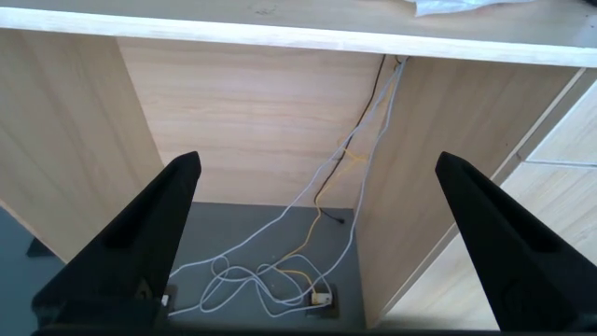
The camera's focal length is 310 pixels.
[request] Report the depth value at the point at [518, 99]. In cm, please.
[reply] Around 41.1 centimetres.
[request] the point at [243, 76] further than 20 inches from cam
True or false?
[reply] True.
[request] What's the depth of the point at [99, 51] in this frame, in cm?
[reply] Around 74.3 centimetres.
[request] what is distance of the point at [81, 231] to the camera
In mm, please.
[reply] Around 734 millimetres.
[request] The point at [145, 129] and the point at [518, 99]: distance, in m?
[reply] Around 0.963 metres.
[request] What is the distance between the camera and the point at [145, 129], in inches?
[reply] Around 38.6 inches.
